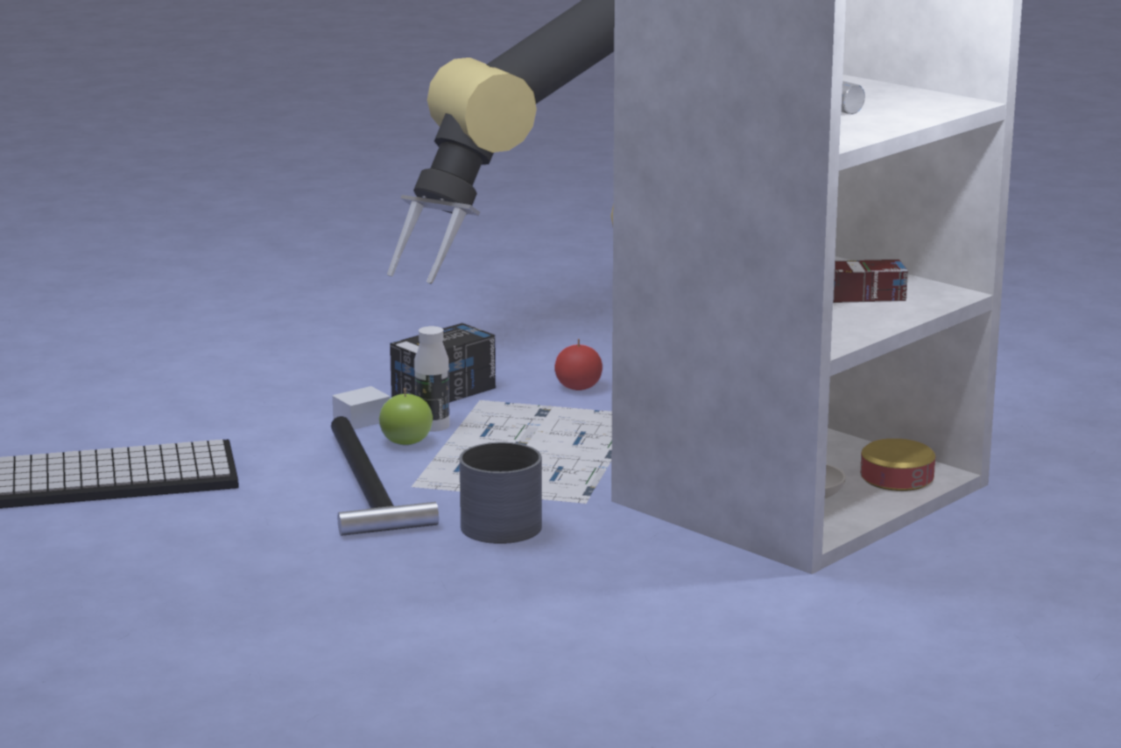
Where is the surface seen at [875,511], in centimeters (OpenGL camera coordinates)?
(35.2, -15.3, -250.1)

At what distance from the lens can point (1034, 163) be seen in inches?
158.34

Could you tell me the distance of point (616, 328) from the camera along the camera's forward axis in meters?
2.496

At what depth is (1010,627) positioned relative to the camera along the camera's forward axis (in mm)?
2265

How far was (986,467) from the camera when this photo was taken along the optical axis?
102.49 inches

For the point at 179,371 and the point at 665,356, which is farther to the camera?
the point at 179,371

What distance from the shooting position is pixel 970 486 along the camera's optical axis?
8.491ft

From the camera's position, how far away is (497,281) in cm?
336.1

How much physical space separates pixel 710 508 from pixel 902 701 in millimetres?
413

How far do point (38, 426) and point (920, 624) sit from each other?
1163 millimetres

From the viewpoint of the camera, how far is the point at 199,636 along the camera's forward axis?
224.9 centimetres

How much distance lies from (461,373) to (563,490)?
1.087ft

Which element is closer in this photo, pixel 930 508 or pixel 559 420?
pixel 930 508

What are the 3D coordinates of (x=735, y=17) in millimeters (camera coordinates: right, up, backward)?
(177, 361, -2267)

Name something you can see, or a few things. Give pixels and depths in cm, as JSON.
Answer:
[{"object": "can", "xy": [898, 464], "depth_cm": 254.2}, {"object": "box", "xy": [462, 362], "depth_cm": 287.1}]

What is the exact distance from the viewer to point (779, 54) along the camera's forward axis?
223.9cm

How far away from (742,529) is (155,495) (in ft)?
2.245

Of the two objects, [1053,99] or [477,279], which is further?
[1053,99]
